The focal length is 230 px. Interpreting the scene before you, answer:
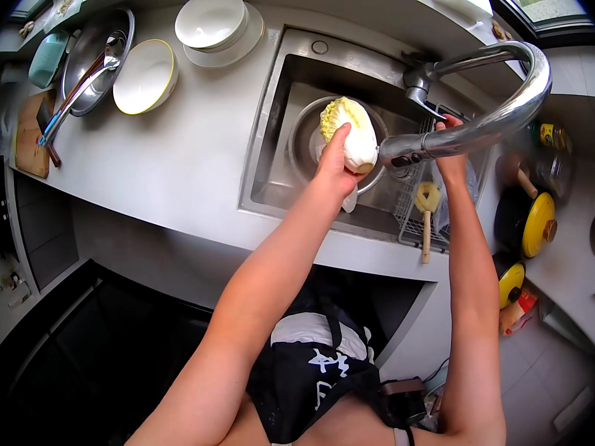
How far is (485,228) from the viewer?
1.799 feet

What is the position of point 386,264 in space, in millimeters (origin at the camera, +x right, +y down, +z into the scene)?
(231, 110, 557)

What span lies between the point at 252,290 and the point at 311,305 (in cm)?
32.2

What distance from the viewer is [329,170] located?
0.360 meters

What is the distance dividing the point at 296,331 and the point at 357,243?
0.826 ft

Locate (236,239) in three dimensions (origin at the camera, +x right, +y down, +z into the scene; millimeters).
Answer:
(-147, 41, 539)

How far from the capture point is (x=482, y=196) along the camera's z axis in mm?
512

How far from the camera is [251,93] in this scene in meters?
0.429

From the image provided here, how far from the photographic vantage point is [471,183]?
0.504 m

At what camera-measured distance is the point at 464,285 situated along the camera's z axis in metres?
0.272

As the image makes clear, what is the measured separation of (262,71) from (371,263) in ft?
1.709

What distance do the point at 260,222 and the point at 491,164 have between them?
68.7cm

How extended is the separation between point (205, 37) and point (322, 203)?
36.6 cm

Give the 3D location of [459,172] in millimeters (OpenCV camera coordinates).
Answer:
(287, -86, 325)

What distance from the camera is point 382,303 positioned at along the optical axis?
1.078 m

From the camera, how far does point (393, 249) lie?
55.9 centimetres

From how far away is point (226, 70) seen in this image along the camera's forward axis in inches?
15.85
